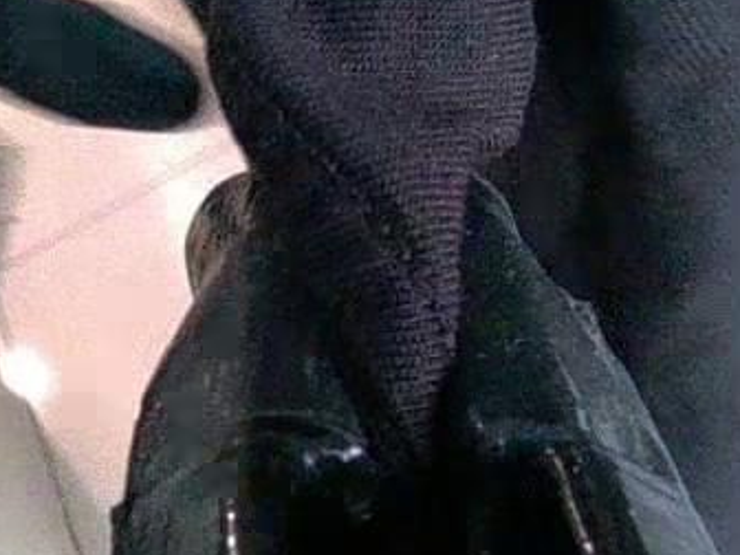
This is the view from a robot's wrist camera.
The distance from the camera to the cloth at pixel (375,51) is 65 mm.
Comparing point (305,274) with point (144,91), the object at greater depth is point (144,91).
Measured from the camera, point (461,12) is 67 mm away.
